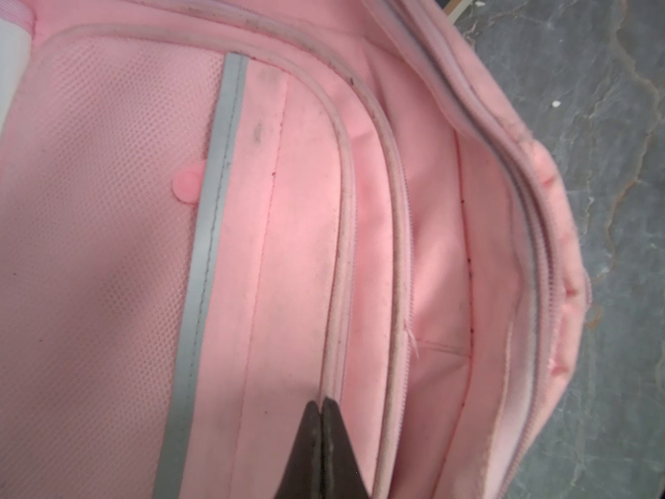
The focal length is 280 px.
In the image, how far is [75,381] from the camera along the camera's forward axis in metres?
0.099

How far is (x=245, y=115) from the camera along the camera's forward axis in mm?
110

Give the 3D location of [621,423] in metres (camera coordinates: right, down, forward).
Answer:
(0.165, 0.093, 0.164)

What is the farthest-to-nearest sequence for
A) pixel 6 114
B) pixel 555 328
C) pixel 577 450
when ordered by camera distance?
pixel 577 450
pixel 6 114
pixel 555 328

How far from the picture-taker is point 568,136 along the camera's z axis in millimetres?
180

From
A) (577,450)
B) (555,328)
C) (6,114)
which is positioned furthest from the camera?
(577,450)

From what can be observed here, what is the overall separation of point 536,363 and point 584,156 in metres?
0.154

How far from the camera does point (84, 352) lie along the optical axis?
100 mm

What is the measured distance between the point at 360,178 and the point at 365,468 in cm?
10.3

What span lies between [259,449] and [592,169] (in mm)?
232

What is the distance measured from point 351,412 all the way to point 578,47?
24.7cm

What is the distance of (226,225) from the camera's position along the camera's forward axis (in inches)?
4.09

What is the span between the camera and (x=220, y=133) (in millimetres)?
107

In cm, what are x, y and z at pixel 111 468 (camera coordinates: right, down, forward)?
(-8.0, 7.4, 9.7)

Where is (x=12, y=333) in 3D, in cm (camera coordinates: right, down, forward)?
(-12.1, 3.0, 10.0)

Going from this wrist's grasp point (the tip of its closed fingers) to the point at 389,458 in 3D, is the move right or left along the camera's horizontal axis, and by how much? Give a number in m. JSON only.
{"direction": "right", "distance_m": 0.025}

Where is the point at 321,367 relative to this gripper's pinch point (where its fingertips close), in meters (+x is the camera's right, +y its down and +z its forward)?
(0.000, -0.011, 0.010)

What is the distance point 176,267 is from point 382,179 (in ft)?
0.282

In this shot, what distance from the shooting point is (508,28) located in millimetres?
186

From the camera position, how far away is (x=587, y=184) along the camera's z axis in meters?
0.177

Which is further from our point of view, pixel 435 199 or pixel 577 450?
pixel 577 450

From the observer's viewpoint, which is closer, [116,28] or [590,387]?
[116,28]

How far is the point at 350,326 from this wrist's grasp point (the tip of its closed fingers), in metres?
0.031

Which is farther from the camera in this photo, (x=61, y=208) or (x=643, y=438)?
(x=643, y=438)

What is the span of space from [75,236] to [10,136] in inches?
2.01

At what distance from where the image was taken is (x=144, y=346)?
0.330ft

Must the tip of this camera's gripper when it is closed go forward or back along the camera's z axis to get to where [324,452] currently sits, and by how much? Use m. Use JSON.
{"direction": "back", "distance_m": 0.024}
